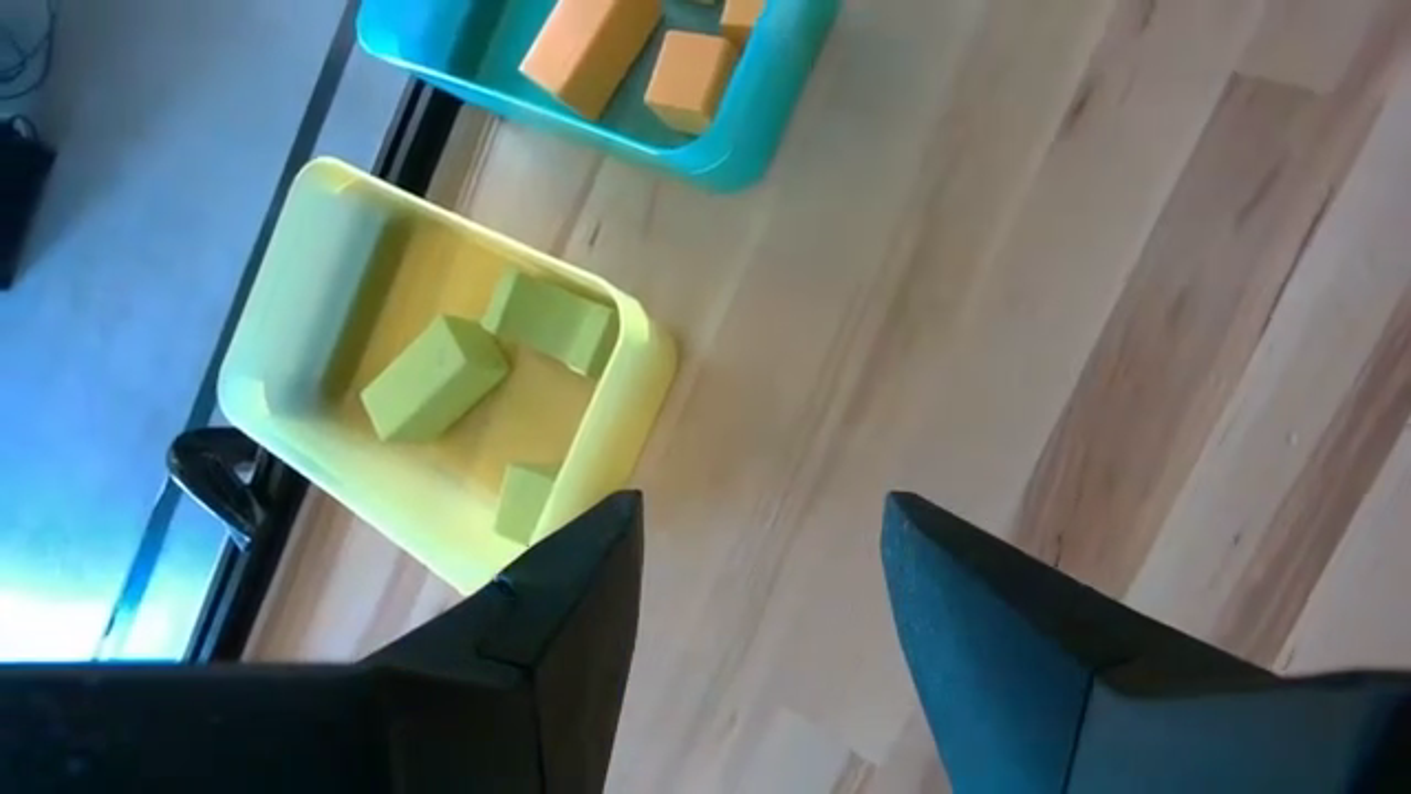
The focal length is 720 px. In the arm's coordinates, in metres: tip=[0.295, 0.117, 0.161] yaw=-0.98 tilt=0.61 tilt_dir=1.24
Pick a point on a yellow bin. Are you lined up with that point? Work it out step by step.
Yellow bin: pixel (508, 424)
Going straight down, the gripper lands at: (915, 506)
Error right in the picture: about -0.185 m
Error up in the picture: about 0.038 m
Picture right, in the arm's axes = (cos(yaw), sin(yaw)) = (cos(-0.98), sin(-0.98)) = (0.557, -0.830)
Picture up, in the arm's axes = (-sin(yaw), cos(yaw)) = (0.830, 0.557)
Move = error right * picture right + error up * picture up = -0.185 * (0.557, -0.830) + 0.038 * (0.830, 0.557) = (-0.072, 0.175) m
Target = tip + move = (0.295, 0.117) + (-0.072, 0.175) = (0.223, 0.292) m
Length of the move = sqrt((-0.072)^2 + 0.175^2) = 0.189 m
Lined up (within 0.02 m)? 0.189 >= 0.02, so no
